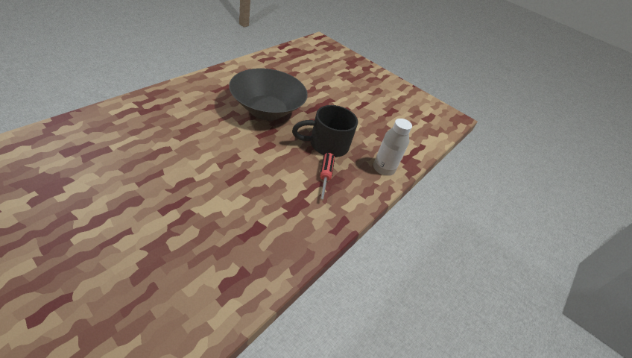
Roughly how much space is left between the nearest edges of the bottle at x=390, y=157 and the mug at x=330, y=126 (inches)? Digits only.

2.1

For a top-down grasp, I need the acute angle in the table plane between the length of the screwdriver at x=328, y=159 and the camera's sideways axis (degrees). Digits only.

82

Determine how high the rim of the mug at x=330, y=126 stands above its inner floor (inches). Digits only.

2.4

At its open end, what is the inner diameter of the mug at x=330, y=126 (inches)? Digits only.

2.9

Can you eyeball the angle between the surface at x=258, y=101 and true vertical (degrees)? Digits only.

90

